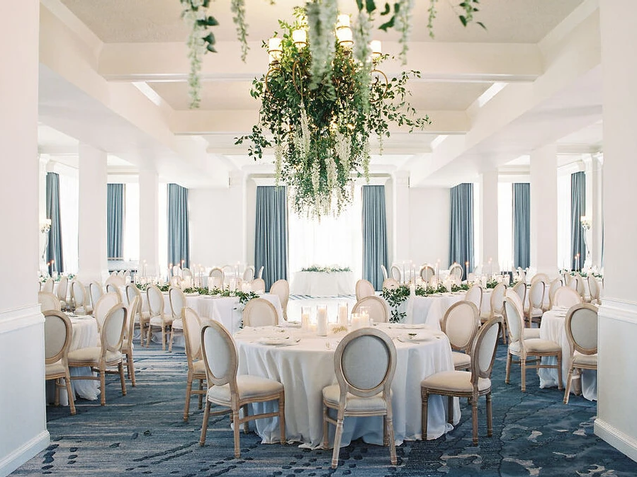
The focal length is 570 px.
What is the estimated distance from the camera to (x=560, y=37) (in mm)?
6083

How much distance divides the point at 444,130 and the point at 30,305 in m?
7.48

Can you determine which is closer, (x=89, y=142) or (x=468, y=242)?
(x=89, y=142)

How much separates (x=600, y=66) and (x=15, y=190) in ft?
17.2

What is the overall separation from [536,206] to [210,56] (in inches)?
281

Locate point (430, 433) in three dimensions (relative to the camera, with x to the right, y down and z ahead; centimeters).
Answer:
(91, 159, 468)

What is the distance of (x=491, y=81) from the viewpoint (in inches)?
263

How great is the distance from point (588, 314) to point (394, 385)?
7.94ft

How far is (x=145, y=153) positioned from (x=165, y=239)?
8.52 metres

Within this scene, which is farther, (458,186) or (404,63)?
(458,186)

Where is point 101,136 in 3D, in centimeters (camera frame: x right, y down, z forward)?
(-339, -159, 902)

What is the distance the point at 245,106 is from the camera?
953 cm

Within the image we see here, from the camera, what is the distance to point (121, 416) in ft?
17.6

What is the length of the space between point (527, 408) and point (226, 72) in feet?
15.5

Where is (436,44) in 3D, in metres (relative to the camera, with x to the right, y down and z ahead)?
(1.32, -2.18, 6.43)

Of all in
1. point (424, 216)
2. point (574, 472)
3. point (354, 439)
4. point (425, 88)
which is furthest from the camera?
point (424, 216)

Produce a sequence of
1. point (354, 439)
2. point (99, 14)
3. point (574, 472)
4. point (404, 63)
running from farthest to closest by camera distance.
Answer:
point (99, 14), point (354, 439), point (574, 472), point (404, 63)

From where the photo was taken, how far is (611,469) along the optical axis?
12.8 feet

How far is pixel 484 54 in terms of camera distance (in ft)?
21.1

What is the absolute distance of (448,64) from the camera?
6429 millimetres

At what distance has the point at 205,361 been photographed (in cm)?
450

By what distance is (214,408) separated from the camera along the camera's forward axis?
18.2ft
